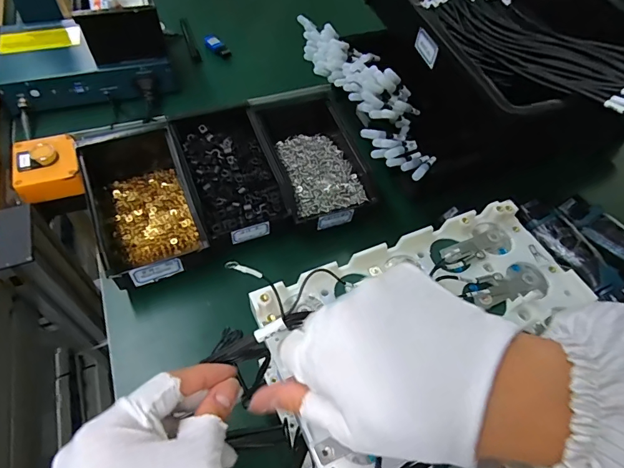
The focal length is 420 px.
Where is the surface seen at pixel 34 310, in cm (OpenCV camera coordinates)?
(-33.6, 9.3, 50.3)

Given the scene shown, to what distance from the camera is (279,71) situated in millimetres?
1160

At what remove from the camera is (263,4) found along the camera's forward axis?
3.538ft

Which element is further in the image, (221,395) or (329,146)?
(329,146)

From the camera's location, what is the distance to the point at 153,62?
1.994ft

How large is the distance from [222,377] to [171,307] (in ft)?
0.700

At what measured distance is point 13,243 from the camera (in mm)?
435

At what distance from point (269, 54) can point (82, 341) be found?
88.3cm

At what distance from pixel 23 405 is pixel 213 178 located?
299 millimetres

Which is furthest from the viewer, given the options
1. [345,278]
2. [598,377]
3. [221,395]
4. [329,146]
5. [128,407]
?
[329,146]

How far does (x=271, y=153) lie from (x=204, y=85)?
0.856 feet

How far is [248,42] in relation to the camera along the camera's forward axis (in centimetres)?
114.1

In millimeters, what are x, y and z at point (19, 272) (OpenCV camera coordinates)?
(-307, 40, 436)

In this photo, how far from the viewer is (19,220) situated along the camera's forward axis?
0.451 m

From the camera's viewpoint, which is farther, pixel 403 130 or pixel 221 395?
pixel 403 130

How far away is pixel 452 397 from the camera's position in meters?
0.184

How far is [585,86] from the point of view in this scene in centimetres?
43.0

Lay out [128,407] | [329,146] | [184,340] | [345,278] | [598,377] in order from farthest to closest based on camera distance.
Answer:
[329,146], [184,340], [345,278], [128,407], [598,377]

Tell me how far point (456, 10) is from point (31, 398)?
2.416ft

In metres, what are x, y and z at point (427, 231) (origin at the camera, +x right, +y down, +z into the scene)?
(0.091, -0.002, 0.331)

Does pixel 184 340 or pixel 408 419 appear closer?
pixel 408 419

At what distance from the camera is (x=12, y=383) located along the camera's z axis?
403 millimetres

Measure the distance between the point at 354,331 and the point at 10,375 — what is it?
0.383 metres
